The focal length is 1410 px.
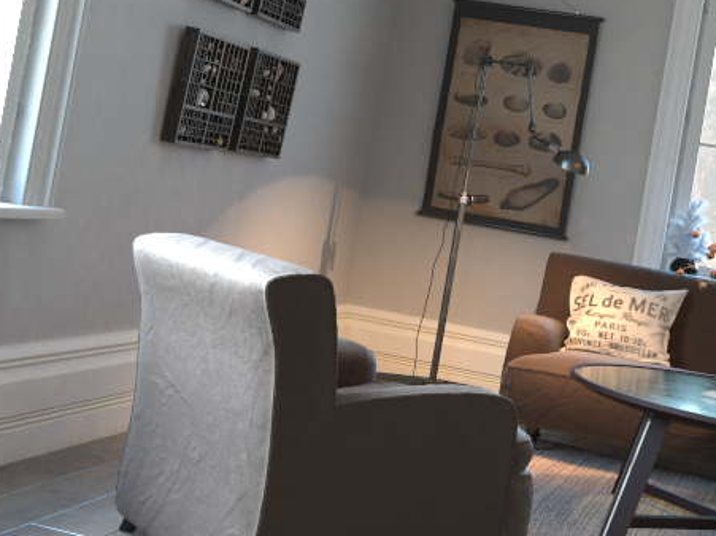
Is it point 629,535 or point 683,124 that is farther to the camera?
point 683,124

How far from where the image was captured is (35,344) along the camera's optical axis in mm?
4465

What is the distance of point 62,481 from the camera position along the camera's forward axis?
4.27 meters

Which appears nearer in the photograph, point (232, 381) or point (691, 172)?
point (232, 381)

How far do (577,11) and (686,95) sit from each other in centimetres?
70

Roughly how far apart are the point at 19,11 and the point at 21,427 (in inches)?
49.5

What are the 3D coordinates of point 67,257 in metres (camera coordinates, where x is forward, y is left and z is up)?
(4.56, 0.91, 0.04)

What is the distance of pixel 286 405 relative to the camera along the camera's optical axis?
10.5 ft

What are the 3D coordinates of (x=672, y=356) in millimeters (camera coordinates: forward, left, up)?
(6216, -1396, -394)

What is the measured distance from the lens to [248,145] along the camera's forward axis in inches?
221

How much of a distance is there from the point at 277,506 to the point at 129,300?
195cm

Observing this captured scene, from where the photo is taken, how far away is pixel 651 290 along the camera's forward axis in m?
6.29

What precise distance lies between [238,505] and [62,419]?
1524mm

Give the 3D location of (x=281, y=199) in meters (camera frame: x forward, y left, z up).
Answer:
(6.23, 0.33, 0.31)

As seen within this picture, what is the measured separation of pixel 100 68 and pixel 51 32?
0.35 meters

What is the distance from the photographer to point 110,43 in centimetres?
454

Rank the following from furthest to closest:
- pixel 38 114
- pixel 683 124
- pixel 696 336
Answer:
pixel 683 124 > pixel 696 336 > pixel 38 114

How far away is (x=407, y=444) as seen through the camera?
338 centimetres

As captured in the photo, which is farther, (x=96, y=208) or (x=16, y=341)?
(x=96, y=208)

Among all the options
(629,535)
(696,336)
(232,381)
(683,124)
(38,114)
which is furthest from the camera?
(683,124)

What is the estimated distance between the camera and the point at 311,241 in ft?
22.0

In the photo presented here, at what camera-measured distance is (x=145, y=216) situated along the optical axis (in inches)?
197

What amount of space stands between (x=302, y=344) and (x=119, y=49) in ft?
5.85
